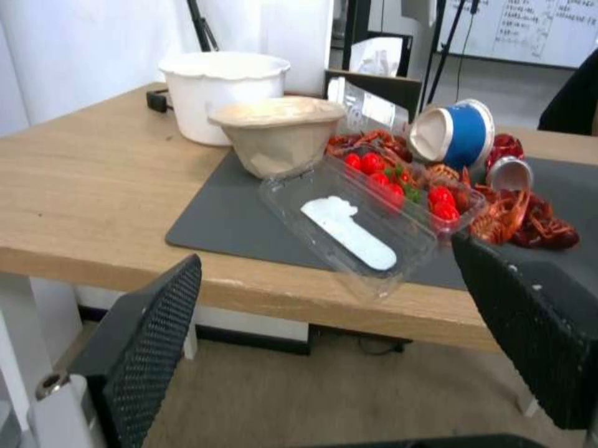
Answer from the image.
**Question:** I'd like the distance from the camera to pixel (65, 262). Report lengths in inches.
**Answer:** 10.1in

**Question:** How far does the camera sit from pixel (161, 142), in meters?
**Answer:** 0.485m

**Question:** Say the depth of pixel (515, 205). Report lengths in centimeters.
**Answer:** 33.4cm

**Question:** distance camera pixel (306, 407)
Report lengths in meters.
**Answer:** 0.995m

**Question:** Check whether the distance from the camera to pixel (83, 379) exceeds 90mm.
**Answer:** No

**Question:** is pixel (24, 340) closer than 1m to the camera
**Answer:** Yes

